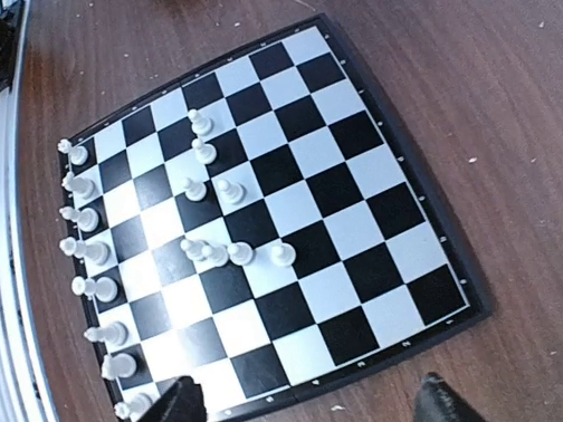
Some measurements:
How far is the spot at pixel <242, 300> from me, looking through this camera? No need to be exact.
253 millimetres.
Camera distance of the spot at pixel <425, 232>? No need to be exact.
239 millimetres.
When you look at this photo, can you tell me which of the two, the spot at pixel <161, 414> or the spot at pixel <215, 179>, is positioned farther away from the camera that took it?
The spot at pixel <215, 179>.
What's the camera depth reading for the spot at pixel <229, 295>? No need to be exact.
256 millimetres.
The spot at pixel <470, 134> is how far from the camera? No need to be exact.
266 millimetres.
